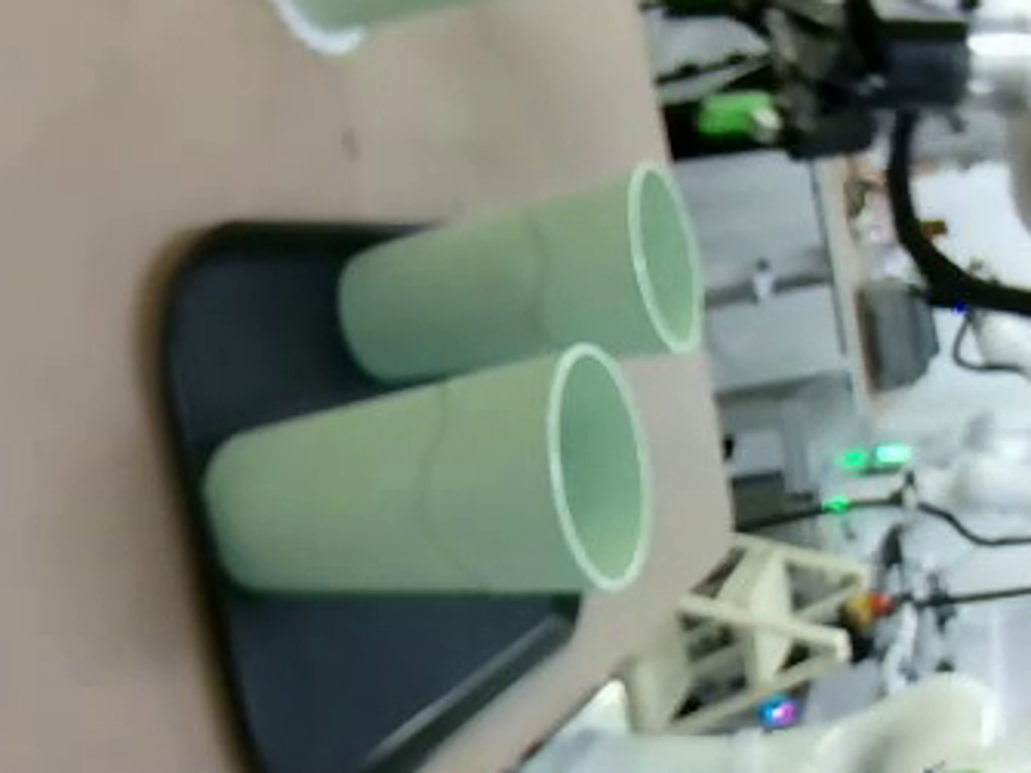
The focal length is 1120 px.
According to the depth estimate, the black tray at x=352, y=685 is 50.5 cm from the camera.
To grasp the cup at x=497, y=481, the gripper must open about 7.3 cm.
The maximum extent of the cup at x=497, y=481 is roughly 17.1 cm.
